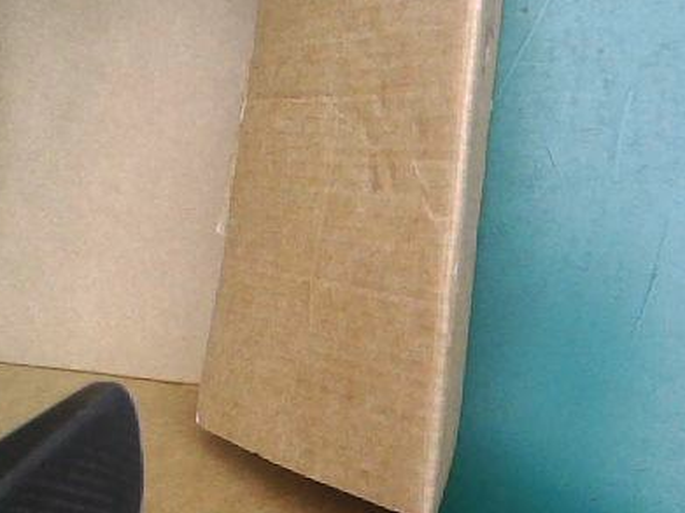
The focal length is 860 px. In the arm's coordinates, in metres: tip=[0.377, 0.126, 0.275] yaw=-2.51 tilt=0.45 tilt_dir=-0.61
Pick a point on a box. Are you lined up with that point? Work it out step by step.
Box: pixel (123, 149)
Where the gripper would land: (526, 346)
Gap right in the image ≈ -0.150 m
Gap up in the image ≈ 0.069 m
Image right, in the arm's axes = (cos(yaw), sin(yaw)) = (cos(-2.51), sin(-2.51)) = (-0.807, -0.590)
Image up, in the arm's axes = (-sin(yaw), cos(yaw)) = (0.590, -0.807)
Move = gap right × image right + gap up × image up = -0.150 × (-0.807, -0.590) + 0.069 × (0.590, -0.807) = (0.162, 0.033) m
New position = tip + move = (0.377, 0.126) + (0.162, 0.033) = (0.539, 0.159) m
Length of the move = √(0.162² + 0.033²) = 0.165 m
Lined up (within 0.02 m)? 0.165 ≥ 0.02, so no
